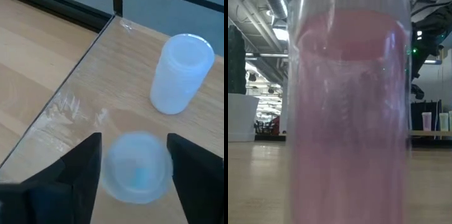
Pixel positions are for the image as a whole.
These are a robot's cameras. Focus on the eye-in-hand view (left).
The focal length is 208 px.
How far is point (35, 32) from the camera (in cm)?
27.7
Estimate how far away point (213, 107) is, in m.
0.173
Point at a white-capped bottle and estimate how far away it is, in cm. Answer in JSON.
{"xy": [136, 167], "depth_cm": 9.0}
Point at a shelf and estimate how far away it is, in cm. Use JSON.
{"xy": [102, 91], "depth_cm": 18.5}
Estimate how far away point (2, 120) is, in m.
0.225
